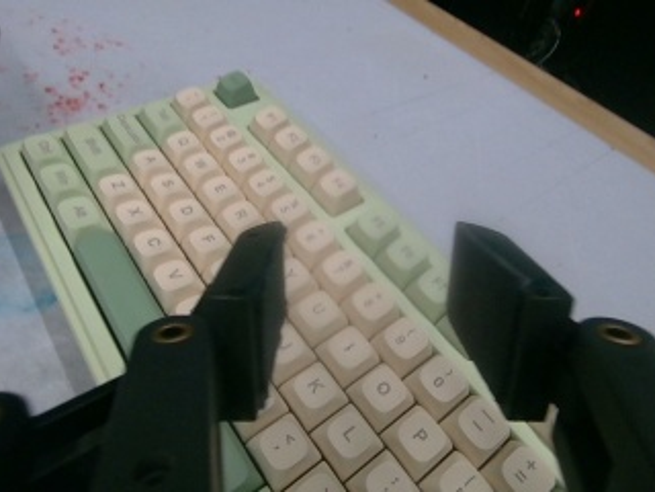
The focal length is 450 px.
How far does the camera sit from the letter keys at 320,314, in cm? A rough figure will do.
About 17 cm
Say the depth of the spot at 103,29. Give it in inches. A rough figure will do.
About 13 in
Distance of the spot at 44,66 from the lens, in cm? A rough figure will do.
About 29 cm
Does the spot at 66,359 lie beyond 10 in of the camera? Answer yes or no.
No
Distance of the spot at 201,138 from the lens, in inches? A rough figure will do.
About 9 in
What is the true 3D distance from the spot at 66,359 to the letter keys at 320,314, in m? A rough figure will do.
About 0.10 m
